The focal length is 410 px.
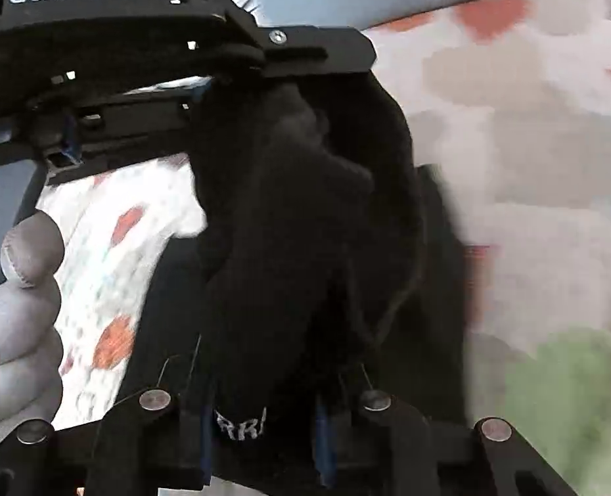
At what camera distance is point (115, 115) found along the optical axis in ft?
0.402

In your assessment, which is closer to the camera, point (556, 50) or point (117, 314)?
point (556, 50)

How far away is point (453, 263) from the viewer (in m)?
0.216

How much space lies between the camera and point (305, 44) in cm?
10.5

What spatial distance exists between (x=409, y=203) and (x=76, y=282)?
0.422 metres

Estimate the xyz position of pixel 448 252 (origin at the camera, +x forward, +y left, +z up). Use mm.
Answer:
(219, -80, -3)

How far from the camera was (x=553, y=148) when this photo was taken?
226 millimetres

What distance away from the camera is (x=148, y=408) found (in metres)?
0.080

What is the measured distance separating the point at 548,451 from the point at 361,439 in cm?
12.5

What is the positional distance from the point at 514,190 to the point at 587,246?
61 millimetres

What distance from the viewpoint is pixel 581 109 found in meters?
0.227

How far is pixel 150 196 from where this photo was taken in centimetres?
45.1

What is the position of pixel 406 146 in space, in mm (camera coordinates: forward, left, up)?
(133, -35, 34)

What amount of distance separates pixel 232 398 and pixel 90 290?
37.4 centimetres

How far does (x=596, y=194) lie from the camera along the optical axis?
0.642 ft

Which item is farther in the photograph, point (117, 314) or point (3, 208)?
point (117, 314)

